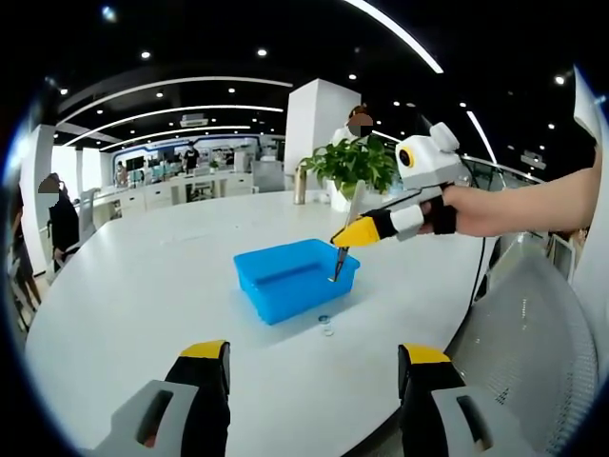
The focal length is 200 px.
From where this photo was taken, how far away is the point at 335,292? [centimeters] 30.8cm
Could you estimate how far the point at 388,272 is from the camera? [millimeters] 398mm
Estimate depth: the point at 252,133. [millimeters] 4344mm
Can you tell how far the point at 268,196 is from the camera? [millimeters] 1070mm
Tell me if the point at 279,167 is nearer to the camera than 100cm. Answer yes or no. no
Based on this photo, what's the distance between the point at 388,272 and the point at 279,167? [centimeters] 263.0cm
